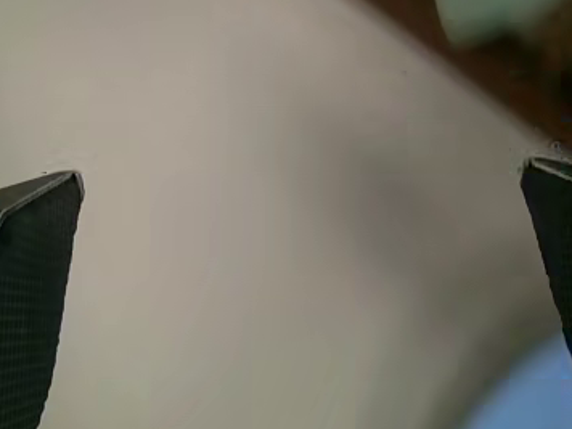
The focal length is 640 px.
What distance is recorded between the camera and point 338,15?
0.893ft

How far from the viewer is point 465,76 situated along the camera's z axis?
26.3cm

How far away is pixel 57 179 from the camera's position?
0.092 metres

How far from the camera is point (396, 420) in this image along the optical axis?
23.5 cm

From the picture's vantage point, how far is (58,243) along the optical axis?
9.0 centimetres

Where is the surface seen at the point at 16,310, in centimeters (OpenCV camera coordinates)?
(-3.1, 1.1, 7.3)

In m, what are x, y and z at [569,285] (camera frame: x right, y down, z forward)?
(0.039, 0.010, 0.092)

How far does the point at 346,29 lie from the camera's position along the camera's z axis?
27.1cm

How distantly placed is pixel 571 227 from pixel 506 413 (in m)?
0.144

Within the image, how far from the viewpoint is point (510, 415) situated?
0.713ft

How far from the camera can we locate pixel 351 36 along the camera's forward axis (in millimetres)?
270

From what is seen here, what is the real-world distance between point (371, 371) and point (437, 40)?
0.132 m

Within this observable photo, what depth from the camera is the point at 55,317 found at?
88 millimetres

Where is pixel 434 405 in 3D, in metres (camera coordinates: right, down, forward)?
(0.052, 0.067, 0.236)
